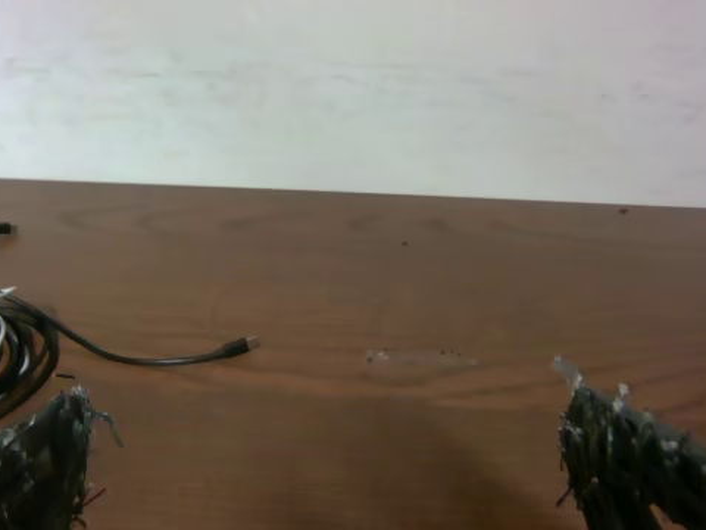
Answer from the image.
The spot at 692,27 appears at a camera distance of 52 cm.
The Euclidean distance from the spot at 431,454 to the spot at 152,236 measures 35 cm.
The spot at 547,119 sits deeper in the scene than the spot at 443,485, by 29 cm.
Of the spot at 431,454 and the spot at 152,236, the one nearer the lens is the spot at 431,454.
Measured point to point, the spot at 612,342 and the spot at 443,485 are 20 cm apart.
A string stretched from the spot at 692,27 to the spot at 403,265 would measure 39 cm.
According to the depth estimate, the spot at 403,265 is 46 cm from the camera.
